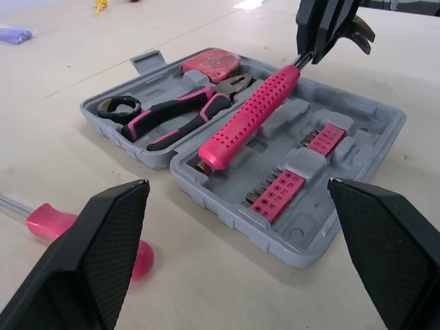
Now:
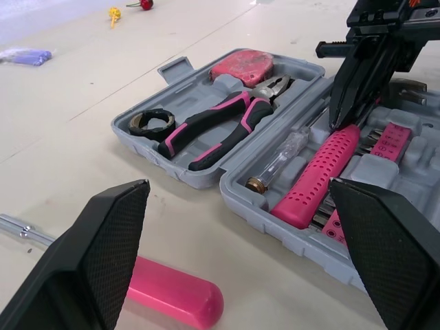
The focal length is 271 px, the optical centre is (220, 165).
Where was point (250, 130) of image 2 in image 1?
[207, 120]
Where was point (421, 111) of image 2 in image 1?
[359, 117]
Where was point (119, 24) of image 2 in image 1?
[104, 12]
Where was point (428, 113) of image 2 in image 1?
[365, 118]
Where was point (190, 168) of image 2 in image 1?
[147, 149]
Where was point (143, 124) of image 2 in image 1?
[112, 109]
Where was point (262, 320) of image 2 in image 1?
[191, 277]
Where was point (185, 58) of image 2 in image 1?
[158, 52]
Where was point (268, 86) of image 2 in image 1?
[231, 83]
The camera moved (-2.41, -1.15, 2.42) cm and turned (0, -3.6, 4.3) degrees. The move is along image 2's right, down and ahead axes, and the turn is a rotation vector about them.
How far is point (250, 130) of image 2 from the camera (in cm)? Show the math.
Match in image 1: (207, 120)
Lens distortion: small
Without the rotation = (207, 120) rotated by (0, 3.6, -4.3) degrees = (221, 121)
Disparity in x = 221 − 250 = -29 px
Pixels from centre = 221 − 220 = 1 px
Depth = (focal length × move right − pixels from centre × move ahead) / disparity = (271 × (-2.41) − 1 × 2.42) / (-29) = (-653.11 − 2.42) / (-29) = -655.53 / (-29) = 22.6 cm
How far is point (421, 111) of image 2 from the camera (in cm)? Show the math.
Match in image 1: (359, 117)
Lens distortion: too large to triangulate
Depth by eye ≈ 22.6 cm
